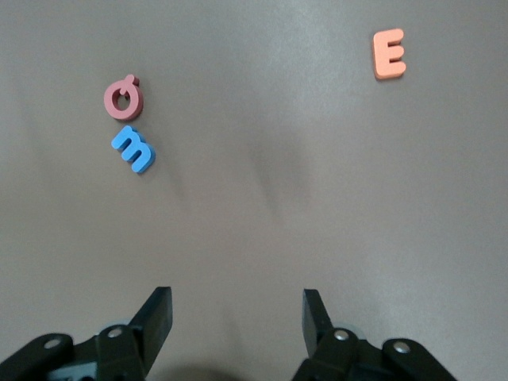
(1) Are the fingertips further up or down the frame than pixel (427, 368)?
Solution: Up.
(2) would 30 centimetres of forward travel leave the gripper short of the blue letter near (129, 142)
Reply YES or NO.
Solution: NO
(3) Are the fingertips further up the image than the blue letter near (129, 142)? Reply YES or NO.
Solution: NO.
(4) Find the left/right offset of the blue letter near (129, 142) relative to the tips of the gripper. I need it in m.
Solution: 0.100 metres to the left.
